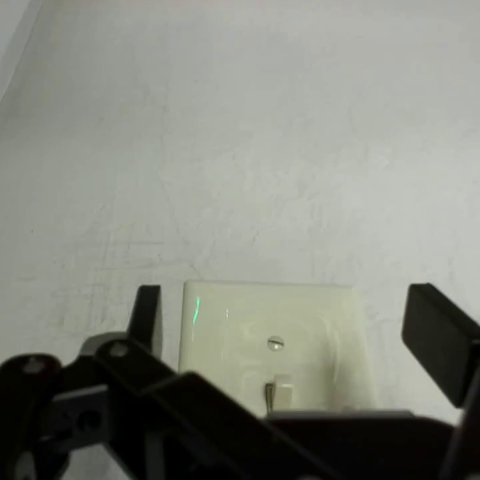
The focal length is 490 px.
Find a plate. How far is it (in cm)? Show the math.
Location: (256, 321)
Endpoints: (179, 346), (368, 353)
Span in the image = sqrt((368 - 179)**2 + (353 - 346)**2) = 189 px
True span ~ 7.9 cm
Depth = focal length * true span / span in the image = 490 * 7.9 / 189 = 20.5 cm
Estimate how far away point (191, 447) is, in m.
0.083
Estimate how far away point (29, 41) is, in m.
0.347
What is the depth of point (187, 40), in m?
0.349
